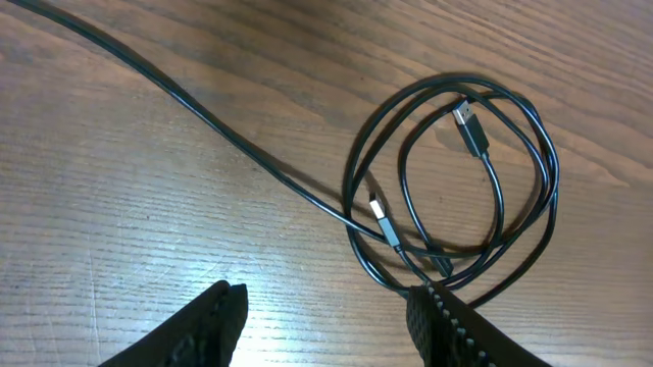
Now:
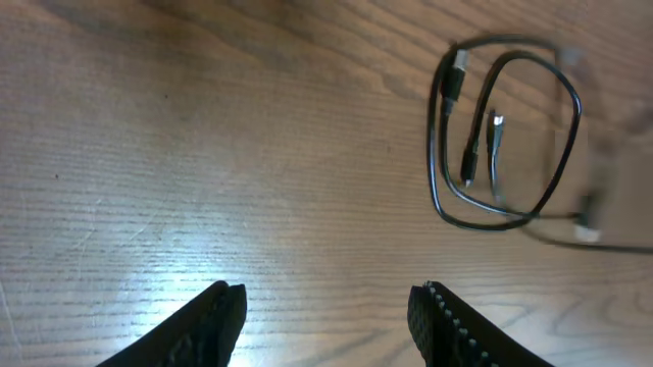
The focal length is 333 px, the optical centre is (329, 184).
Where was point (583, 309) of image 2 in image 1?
out of view
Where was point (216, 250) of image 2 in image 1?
[274, 290]
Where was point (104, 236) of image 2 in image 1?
[180, 271]
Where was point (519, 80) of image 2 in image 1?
[574, 132]
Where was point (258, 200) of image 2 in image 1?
[315, 244]
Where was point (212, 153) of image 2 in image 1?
[277, 200]
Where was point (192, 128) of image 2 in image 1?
[261, 178]
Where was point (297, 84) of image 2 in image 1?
[356, 138]
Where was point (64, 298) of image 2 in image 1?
[141, 326]
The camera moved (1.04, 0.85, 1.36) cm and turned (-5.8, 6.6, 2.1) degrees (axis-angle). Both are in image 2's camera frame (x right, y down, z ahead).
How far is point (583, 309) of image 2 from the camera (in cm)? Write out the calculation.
In image 1: out of view, so can't triangulate
Depth by eye ≈ 39.2 cm
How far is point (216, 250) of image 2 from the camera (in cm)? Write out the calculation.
In image 1: (274, 290)
Lens distortion: small
With the camera's turn undone = (274, 290) rotated by (5.8, -6.6, -2.1) degrees = (239, 259)
Parallax in x = 239 - 216 = 23 px
Pixels from centre = 239 - 329 = -90 px
Depth = (focal length × move right - pixels from centre × move ahead) / parallax = (333 × 1.04 - (-90) × 1.36) / 23 = (346.32 - (-122.4)) / 23 = 468.72 / 23 = 20.4 cm
